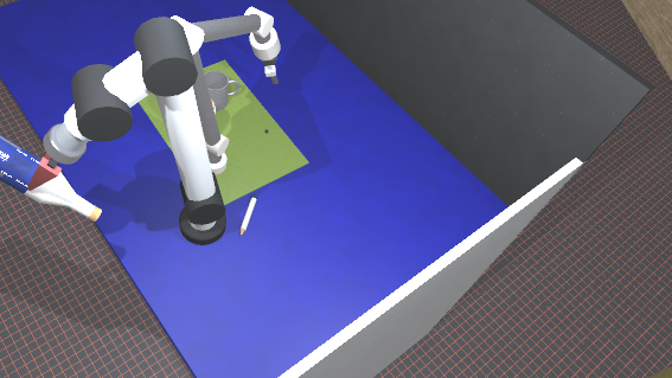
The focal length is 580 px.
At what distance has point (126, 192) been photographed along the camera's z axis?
4.953ft

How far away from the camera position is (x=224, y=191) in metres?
1.567

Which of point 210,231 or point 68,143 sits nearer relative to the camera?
point 68,143

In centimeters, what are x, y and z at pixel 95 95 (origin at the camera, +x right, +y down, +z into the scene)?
(-40.1, -15.7, 92.6)

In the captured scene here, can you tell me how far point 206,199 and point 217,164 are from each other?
0.257m

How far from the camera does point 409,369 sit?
234.5 cm

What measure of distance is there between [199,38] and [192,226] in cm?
53.7

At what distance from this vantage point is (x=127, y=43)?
71.21 inches

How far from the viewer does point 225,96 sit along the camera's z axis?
1689mm

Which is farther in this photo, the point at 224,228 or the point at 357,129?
the point at 357,129

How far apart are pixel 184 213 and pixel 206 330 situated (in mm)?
305

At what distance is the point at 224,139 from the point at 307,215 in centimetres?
30.4

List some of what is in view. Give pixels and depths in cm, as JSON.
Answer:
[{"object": "bottle", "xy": [18, 168], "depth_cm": 105.5}, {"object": "mug", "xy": [219, 82], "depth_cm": 171.7}]

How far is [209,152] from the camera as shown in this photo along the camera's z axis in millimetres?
1529

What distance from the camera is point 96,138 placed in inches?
38.22

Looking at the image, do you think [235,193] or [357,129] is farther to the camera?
[357,129]

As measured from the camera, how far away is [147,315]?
2248 millimetres

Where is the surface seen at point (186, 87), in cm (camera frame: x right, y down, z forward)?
(-25.9, -17.8, 98.2)
